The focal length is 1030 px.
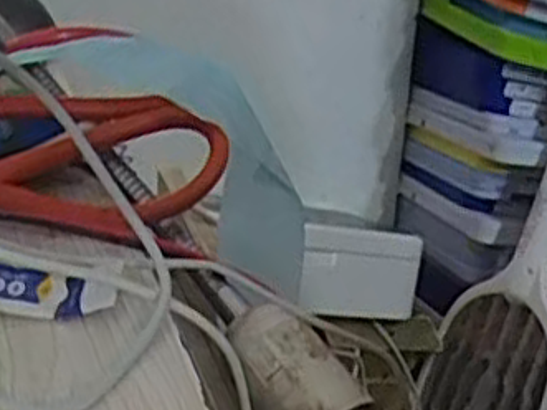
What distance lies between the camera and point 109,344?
327mm

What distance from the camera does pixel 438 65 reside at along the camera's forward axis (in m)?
1.014

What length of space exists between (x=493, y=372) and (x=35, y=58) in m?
0.586

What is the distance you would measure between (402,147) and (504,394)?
0.315 meters

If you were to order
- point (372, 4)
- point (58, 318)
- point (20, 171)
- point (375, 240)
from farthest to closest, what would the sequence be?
point (372, 4) → point (375, 240) → point (20, 171) → point (58, 318)

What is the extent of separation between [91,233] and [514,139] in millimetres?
616

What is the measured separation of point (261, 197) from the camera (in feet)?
1.531

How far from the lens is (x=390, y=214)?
110.7 cm

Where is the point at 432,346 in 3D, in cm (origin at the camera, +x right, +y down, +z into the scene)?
(15.1, 13.4, 97.1)

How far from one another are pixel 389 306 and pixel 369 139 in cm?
20.3

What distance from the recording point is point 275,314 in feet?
1.276

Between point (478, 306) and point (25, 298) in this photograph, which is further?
point (478, 306)

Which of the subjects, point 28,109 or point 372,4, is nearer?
point 28,109

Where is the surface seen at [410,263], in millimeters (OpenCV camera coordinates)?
(127, 54, 945)

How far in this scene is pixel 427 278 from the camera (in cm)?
96.7

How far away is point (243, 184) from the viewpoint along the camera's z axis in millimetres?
470

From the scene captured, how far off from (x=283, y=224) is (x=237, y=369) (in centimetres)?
10.8

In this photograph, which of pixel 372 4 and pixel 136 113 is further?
pixel 372 4

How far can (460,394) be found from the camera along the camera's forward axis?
3.054 feet

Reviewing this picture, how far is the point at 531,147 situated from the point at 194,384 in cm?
67.6

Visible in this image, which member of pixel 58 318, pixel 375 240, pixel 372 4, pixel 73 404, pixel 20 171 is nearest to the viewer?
pixel 73 404

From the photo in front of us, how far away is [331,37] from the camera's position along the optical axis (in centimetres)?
100.5

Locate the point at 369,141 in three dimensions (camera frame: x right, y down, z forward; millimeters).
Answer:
(99, -66, 1065)
